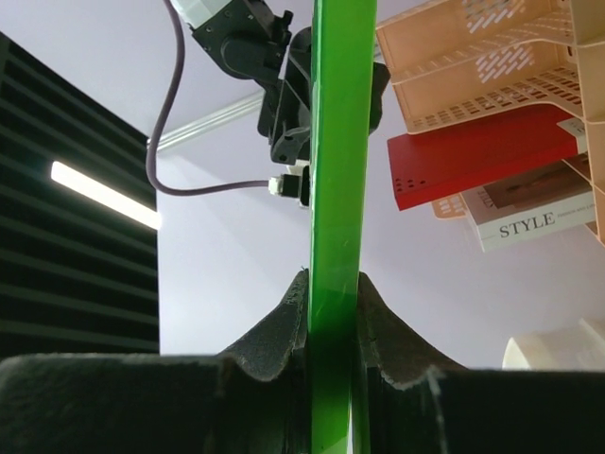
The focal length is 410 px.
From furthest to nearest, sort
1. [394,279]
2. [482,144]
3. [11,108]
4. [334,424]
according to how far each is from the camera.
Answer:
[11,108] > [394,279] > [482,144] > [334,424]

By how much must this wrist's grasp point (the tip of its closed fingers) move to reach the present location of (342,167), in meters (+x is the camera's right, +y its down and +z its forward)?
(-0.003, -0.032, -0.056)

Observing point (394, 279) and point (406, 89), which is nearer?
point (406, 89)

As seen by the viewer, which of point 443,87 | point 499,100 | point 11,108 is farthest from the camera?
point 11,108

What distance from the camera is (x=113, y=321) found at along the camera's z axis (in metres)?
2.846

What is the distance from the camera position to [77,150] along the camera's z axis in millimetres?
2798

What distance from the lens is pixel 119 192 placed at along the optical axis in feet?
9.771

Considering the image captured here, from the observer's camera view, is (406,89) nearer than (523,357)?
No

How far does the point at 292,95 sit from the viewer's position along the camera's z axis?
32.1 cm

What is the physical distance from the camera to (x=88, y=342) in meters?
2.684

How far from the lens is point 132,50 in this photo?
2.858 ft

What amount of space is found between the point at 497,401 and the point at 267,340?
60 millimetres

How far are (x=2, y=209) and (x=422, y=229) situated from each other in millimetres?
2479

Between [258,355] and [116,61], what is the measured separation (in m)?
0.981

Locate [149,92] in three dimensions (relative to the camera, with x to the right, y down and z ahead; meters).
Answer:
(-0.349, -0.311, 0.975)

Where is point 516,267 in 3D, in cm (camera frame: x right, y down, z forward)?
(36.9, 6.9, 67.1)

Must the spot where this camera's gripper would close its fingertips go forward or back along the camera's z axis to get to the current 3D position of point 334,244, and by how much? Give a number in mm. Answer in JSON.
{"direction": "back", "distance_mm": 53}

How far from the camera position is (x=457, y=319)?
26.79 inches

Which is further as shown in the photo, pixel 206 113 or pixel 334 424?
pixel 206 113

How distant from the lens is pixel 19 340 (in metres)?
2.357

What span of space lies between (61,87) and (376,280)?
2.862 m

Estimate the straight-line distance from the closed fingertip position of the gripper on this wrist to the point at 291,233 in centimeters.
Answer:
70.6

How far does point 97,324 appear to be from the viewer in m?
2.747

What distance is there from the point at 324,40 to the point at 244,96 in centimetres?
94.8

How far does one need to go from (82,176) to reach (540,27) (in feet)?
9.236

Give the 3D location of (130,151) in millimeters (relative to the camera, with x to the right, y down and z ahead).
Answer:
(-1261, -557, 3145)

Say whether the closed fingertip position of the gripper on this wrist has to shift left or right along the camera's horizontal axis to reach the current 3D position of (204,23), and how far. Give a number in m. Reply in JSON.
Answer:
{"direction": "left", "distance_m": 0.098}
